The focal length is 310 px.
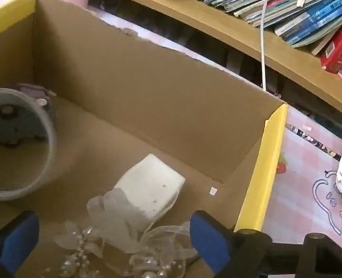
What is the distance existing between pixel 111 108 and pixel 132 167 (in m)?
0.068

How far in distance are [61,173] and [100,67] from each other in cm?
10.2

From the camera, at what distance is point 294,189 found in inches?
13.60

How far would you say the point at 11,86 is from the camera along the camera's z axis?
10.70 inches

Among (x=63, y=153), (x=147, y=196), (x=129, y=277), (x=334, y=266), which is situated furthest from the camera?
(x=63, y=153)

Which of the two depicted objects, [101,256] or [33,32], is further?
[33,32]

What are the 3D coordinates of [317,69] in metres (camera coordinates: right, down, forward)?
(0.244, -0.110, 0.469)

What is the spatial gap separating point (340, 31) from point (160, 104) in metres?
0.363

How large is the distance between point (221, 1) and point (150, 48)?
292 mm

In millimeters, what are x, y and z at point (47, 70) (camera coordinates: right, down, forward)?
(-125, -71, 299)

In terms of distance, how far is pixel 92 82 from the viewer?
0.947 feet

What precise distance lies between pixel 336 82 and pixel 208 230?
0.452 m

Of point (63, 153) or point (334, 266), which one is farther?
point (63, 153)

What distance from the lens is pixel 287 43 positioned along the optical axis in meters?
0.486

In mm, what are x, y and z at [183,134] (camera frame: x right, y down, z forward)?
(11, -5, 288)

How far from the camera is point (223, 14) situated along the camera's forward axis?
1.578ft

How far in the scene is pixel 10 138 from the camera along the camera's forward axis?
0.255 meters

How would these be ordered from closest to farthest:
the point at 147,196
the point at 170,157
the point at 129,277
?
1. the point at 129,277
2. the point at 147,196
3. the point at 170,157

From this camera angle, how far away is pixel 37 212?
23.9 cm

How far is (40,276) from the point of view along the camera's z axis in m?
0.207

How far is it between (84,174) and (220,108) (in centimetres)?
13.3

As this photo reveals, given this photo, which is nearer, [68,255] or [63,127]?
[68,255]

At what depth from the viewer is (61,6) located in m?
0.243
